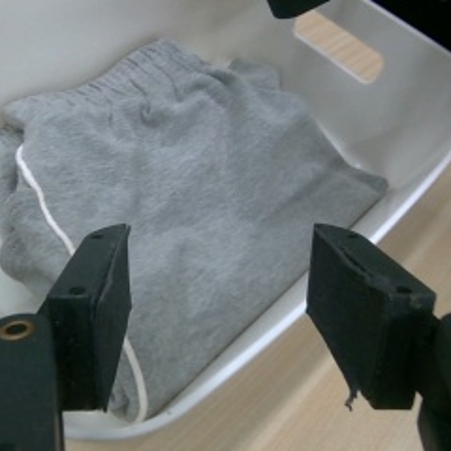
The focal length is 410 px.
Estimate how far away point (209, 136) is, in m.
0.245
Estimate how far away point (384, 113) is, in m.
0.270
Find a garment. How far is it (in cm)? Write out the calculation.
Location: (194, 160)
Edges: (64, 90), (269, 303)
Size in the image = sqrt((269 - 64)^2 + (303 - 90)^2) = 296 px
True size ≈ 17.2 cm
Distance = focal length * true size / size in the image = 410 * 17.2 / 296 = 23.8 cm
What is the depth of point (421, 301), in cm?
6.9
